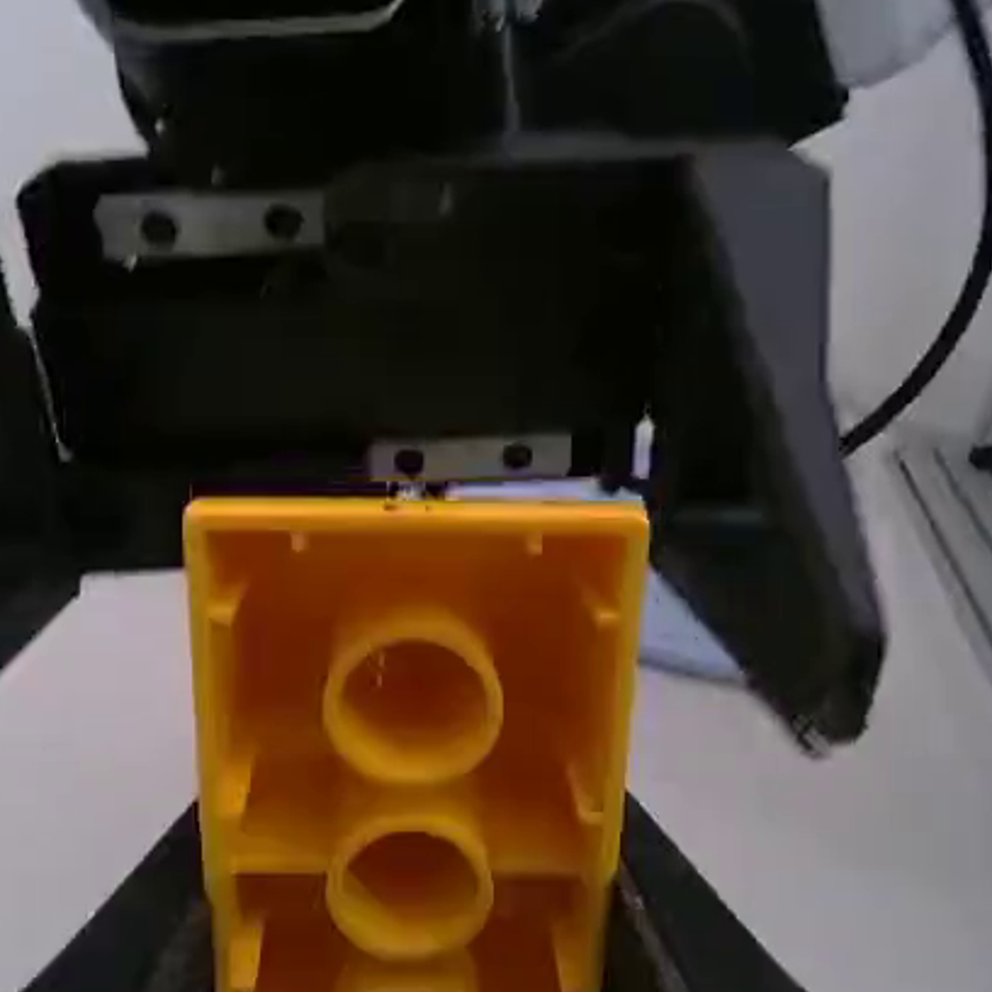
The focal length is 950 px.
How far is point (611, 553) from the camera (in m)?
0.067
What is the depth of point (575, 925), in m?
0.074
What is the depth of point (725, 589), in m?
0.118
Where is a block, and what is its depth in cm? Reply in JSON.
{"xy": [421, 796], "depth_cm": 7.2}
